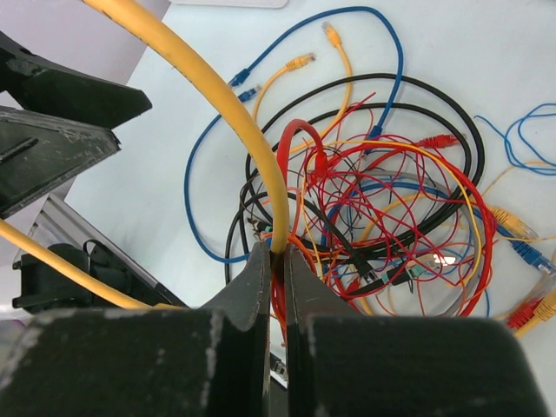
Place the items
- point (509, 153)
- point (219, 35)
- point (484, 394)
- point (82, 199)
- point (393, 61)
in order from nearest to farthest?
1. point (484, 394)
2. point (509, 153)
3. point (393, 61)
4. point (219, 35)
5. point (82, 199)

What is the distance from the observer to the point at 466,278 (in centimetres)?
33.7

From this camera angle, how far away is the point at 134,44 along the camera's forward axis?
27.41 inches

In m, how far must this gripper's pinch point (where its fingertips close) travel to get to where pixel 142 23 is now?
0.100

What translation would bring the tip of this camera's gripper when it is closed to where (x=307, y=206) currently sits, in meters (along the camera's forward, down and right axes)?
(0.258, -0.022, 0.032)

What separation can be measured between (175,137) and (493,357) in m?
0.593

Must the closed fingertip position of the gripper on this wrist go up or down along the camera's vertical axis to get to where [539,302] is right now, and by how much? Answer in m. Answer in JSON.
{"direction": "down", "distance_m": 0.065}

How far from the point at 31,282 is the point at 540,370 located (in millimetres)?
544

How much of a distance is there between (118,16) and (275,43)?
0.504m

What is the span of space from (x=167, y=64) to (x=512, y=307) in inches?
25.49

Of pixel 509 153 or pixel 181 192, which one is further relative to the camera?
pixel 181 192

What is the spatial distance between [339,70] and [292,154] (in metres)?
0.132

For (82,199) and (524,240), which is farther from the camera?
(82,199)

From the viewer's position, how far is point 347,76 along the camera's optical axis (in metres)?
0.452

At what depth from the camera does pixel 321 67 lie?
18.91 inches

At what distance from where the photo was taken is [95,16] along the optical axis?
62.5cm

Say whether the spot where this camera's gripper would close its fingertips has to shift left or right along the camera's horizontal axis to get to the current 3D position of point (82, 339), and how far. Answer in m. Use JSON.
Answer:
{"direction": "left", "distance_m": 0.018}

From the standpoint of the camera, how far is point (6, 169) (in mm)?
167

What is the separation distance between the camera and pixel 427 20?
16.83 inches

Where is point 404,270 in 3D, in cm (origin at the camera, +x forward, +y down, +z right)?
(35.3, 6.3, 12.8)

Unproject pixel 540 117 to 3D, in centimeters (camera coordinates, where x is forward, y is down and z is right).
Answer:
(34.7, -9.6, 26.7)

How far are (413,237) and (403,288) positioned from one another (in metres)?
0.056

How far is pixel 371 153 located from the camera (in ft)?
1.354

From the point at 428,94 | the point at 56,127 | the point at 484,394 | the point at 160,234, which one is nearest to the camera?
the point at 484,394

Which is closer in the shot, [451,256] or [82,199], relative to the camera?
[451,256]

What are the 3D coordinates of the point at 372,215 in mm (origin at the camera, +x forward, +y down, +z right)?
(393, 6, 104)

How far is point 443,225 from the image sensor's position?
359 mm
